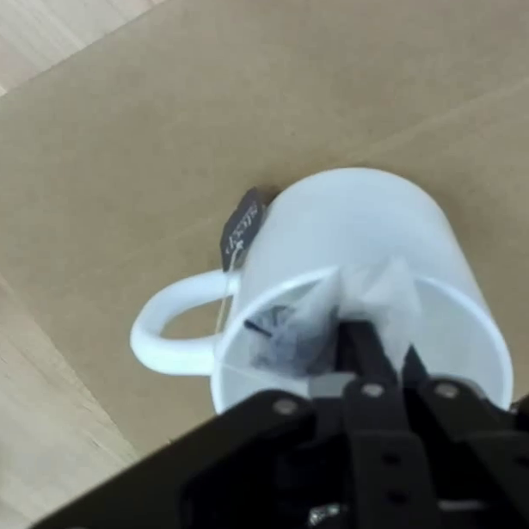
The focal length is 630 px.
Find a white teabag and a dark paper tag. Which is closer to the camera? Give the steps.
White teabag: pixel (370, 292), depth ≈ 15.8 cm
Dark paper tag: pixel (243, 224), depth ≈ 21.5 cm
Depths: 15.8 < 21.5
Closer to the camera: white teabag
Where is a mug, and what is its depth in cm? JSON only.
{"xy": [354, 218], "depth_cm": 18.3}
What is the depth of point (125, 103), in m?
0.229
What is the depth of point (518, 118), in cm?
21.7
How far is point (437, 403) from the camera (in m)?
0.124
